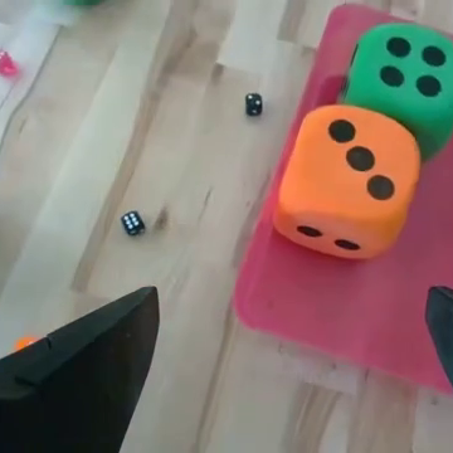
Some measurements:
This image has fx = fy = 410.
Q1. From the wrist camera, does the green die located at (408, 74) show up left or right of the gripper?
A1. Right.

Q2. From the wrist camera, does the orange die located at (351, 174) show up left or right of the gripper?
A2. Right.

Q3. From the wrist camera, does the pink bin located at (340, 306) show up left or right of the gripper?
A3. Right.

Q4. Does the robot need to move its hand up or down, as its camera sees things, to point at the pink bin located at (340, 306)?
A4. Down.

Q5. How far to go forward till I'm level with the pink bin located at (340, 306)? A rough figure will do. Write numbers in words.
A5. Seventeen centimetres.

